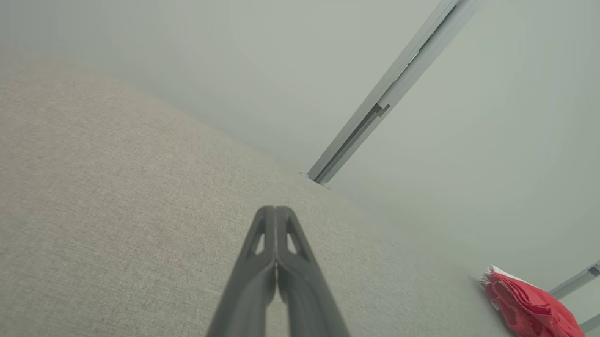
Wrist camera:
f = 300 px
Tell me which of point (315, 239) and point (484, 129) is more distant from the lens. point (484, 129)
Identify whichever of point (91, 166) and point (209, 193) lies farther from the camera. point (209, 193)
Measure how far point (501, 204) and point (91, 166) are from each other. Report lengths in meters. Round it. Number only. 1.04
